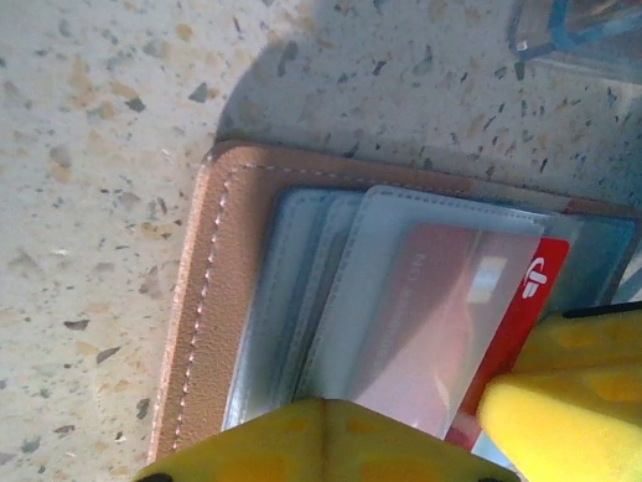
Question: How far are the point at (329, 309) and the point at (226, 451) from each other?
1: 1.1 inches
2: 1.7 inches
Answer: 1

Question: what is distance of the point at (403, 57) to the camera
1: 5.7 inches
2: 1.8 inches
3: 3.2 inches
Answer: 3

Question: Distance between the point at (144, 275) and the point at (284, 340) please
1: 1.7 inches
2: 2.7 inches
3: 4.4 inches
4: 1.0 inches
Answer: 4

Question: how far is it the point at (403, 57) to the point at (631, 416)
1: 3.4 inches
2: 2.3 inches
Answer: 1

Question: Out of the point at (631, 416) and the point at (226, 451), which is closer in?
1: the point at (226, 451)
2: the point at (631, 416)
Answer: 1

Question: So how far away from us is the point at (144, 275) in this picture?
1: 4.5 inches
2: 1.8 inches
3: 2.8 inches
Answer: 3

Question: Depth to the point at (179, 447), please.
1: 6.6 inches
2: 0.8 inches
3: 1.6 inches
4: 3.3 inches
Answer: 4

Question: From this vantage point, how far off is the point at (284, 340)?
1: 2.0 inches
2: 1.3 inches
3: 0.8 inches
4: 3.2 inches
Answer: 4

